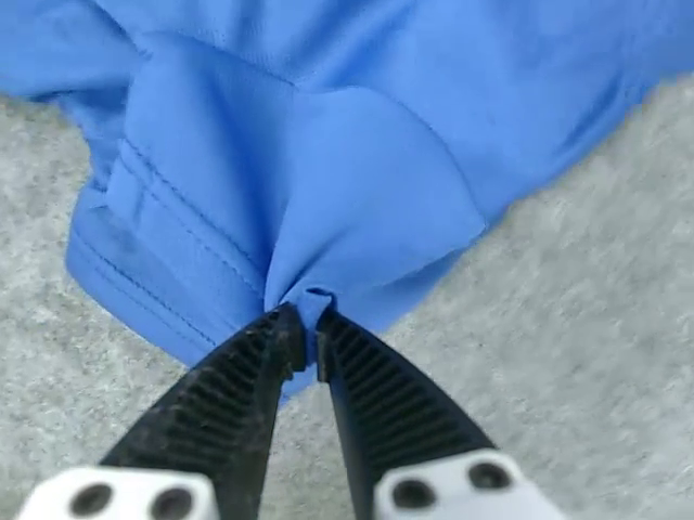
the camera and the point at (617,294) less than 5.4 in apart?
No.
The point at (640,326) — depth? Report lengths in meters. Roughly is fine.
0.22 m.
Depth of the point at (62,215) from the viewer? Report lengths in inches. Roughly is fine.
7 in.
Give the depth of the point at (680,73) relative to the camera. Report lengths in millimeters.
177 mm.
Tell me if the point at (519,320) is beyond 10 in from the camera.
No.
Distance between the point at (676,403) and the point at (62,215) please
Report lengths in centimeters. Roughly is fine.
28 cm.
